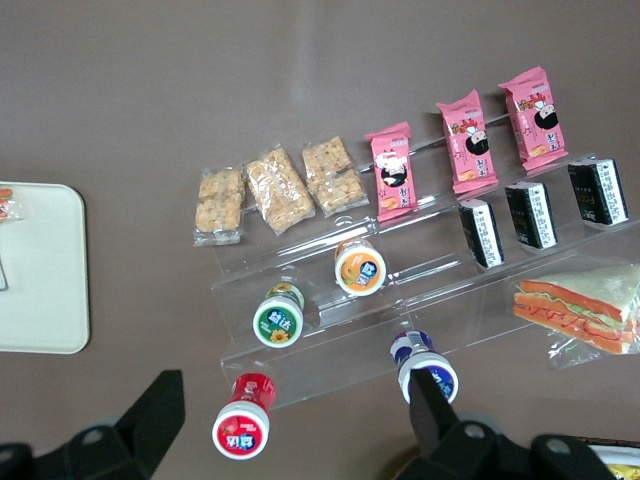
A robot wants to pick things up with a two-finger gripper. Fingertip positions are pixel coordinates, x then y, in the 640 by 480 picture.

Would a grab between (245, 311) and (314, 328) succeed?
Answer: Yes

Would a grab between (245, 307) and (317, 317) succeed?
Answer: Yes

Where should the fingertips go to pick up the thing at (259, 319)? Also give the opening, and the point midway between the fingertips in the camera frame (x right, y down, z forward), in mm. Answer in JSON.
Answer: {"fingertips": [[250, 304], [311, 326]], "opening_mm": 75, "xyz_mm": [-51, 89, 455]}

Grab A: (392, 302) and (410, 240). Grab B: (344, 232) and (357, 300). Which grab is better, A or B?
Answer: B

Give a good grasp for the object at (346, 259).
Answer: [[327, 276], [389, 254]]

